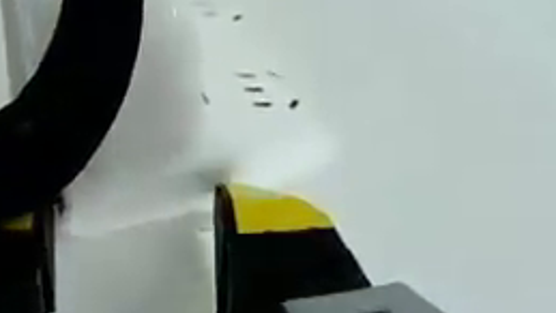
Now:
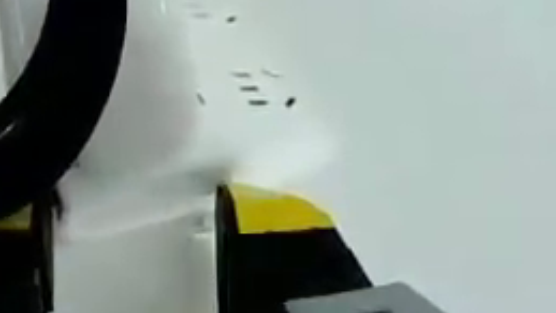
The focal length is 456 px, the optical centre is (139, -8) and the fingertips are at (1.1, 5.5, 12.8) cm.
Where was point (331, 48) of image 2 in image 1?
[346, 48]
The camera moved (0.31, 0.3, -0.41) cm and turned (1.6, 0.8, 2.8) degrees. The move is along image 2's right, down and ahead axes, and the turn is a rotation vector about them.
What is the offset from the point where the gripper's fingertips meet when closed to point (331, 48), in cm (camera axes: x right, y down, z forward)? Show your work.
Match in image 1: (346, 48)
Lens distortion: noticeable, but triangulation still works here
Without the rotation = (346, 48) rotated by (-1.6, -0.8, -2.8) degrees = (342, 51)
Disparity in x = 342 − 331 = 11 px
Pixels from centre = 342 − 139 = 203 px
Depth = (focal length × move right − pixels from centre × move ahead) ÷ disparity = (456 × 0.31 − 203 × (-0.41)) ÷ 11 = (141.36 − (-83.23)) ÷ 11 = 224.59 ÷ 11 = 20.4 cm
Right of the camera ≈ 9.2 cm
Down from the camera ≈ 2.7 cm
Offset = (right, down, depth) − fingertips = (9.2, 2.7, 20.4) − (1.1, 5.5, 12.8) = (8.1, -2.8, 7.6) cm
Would closing now pinch that exact spot? no
